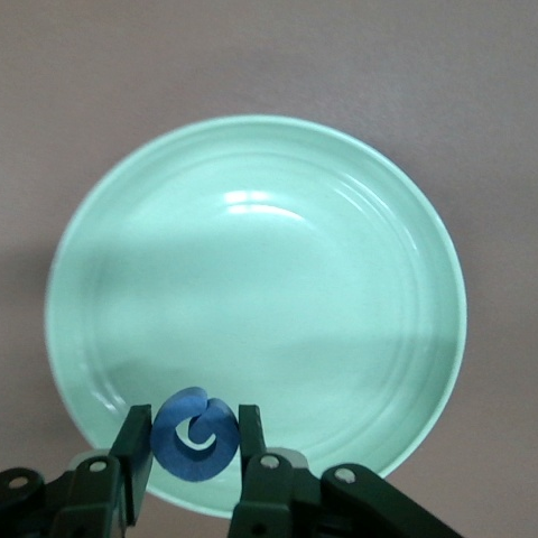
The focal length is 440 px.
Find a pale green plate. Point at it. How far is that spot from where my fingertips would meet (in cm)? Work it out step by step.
Where the fingertips would meet: at (193, 428), depth ≈ 16.4 cm
Pale green plate: at (256, 260), depth ≈ 22.1 cm
Ahead = object depth − fingertip depth = 22.1 − 16.4 = 5.7 cm
Right of the fingertips ≈ 2.8 cm
Down from the fingertips ≈ -6.5 cm
Total distance = √(ahead² + right² + down²) = √(5.7² + 2.8² + (-6.5)²) = 9.1 cm
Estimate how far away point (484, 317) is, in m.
0.226
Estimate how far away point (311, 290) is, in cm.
22.2
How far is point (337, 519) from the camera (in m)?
0.102
